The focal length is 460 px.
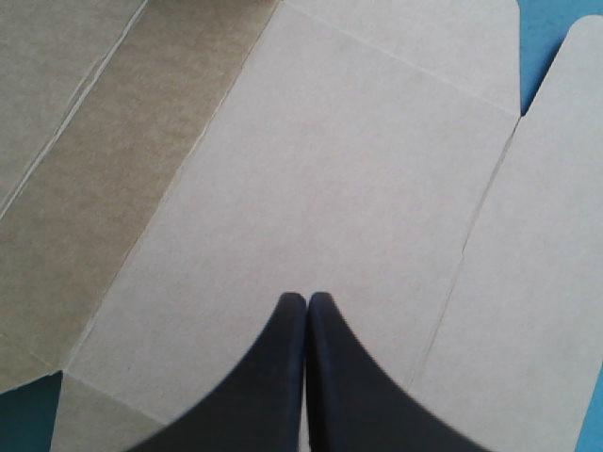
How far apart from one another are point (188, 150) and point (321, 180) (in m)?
0.092

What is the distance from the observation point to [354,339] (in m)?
0.095

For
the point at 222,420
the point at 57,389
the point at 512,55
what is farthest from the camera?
the point at 512,55

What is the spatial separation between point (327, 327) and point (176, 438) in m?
0.043

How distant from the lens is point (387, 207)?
0.305m

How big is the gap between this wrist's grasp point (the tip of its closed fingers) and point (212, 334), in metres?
0.177

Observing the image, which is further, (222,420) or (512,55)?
(512,55)

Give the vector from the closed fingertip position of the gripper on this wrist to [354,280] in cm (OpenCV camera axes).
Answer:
(3.3, 1.6, 17.1)

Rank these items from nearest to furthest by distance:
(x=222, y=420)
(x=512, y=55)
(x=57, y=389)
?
(x=222, y=420), (x=57, y=389), (x=512, y=55)

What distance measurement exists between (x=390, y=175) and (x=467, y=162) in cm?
5.3

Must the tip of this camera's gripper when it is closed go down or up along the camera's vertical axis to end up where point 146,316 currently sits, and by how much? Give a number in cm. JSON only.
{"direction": "down", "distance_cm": 3.7}

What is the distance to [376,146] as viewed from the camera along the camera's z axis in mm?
316

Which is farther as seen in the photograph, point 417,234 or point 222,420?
point 417,234

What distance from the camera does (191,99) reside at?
323 mm

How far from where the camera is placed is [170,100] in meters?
0.323

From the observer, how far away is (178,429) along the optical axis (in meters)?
0.063

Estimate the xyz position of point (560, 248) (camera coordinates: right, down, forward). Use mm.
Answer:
(166, 28, 300)

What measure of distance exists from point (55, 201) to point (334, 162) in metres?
0.184

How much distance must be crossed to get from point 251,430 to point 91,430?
0.255 metres

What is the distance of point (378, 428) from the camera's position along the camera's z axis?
0.064 metres

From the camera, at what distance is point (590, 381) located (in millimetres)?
280

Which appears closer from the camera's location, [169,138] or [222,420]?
[222,420]

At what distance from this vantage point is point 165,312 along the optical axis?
0.941 feet

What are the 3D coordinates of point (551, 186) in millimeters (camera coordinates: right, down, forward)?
(166, -11, 310)

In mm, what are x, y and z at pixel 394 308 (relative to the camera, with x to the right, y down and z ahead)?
(58, 65, 289)

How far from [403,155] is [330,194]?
0.057 m

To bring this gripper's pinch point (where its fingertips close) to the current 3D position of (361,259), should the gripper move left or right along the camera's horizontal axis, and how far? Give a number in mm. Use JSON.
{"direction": "right", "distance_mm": 38}
